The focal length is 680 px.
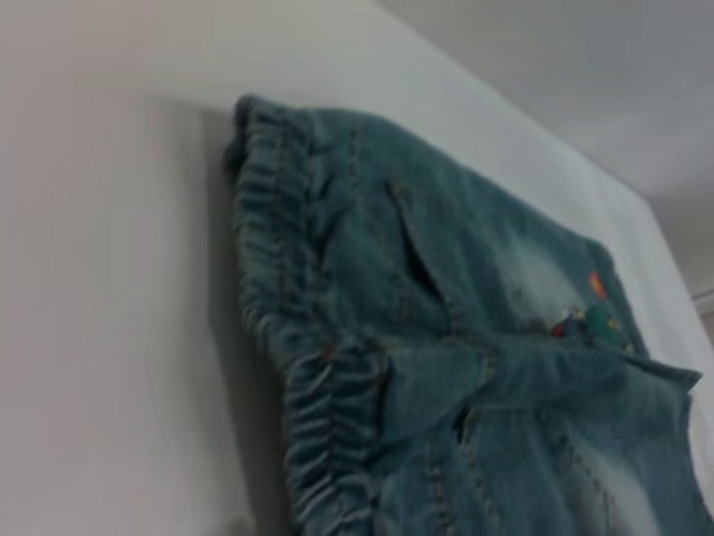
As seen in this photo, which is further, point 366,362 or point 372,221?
point 372,221

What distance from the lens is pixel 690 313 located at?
0.89 meters

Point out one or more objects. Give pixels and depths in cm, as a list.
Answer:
- shorts [491,367]: 32.4 cm

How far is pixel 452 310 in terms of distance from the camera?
0.35 m

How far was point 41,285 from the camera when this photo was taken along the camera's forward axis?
0.702 ft

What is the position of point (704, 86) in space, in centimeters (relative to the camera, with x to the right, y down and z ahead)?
(37.0, -19.3, 71.5)

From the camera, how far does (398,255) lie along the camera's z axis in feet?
1.18

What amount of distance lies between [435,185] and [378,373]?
20.1cm

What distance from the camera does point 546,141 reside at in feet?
2.31

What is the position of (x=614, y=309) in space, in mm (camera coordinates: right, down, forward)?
(243, 35, 629)

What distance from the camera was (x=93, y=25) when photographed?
0.911ft

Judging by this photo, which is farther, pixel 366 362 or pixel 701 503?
pixel 701 503

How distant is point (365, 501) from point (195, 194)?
0.455ft

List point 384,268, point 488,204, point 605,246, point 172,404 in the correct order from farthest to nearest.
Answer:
1. point 605,246
2. point 488,204
3. point 384,268
4. point 172,404

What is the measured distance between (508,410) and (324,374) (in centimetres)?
16.5

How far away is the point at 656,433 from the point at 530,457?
182 mm

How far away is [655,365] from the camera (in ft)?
1.70

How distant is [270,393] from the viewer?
268 millimetres
